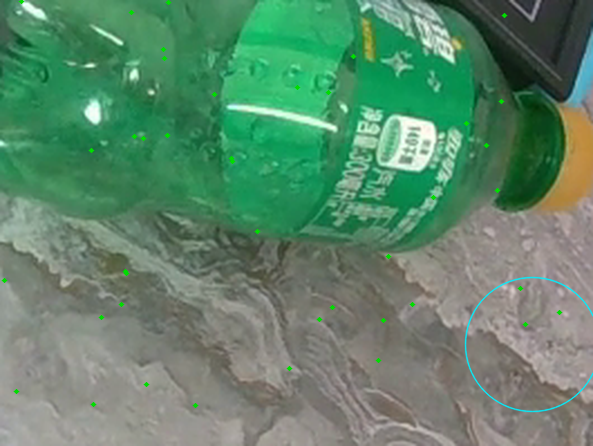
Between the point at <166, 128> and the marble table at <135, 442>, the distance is 7.1 centimetres.
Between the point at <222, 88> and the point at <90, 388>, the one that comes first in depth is the point at <222, 88>.
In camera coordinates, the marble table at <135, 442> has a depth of 19.0 centimetres.
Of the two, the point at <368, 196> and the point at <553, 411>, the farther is the point at <553, 411>.
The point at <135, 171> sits 16.4 centimetres from the camera.
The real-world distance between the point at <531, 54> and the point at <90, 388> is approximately 14.0 centimetres.
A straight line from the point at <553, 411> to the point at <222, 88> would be 15.2 centimetres long.
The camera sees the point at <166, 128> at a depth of 16.0 centimetres.
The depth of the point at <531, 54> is 23.2 centimetres.
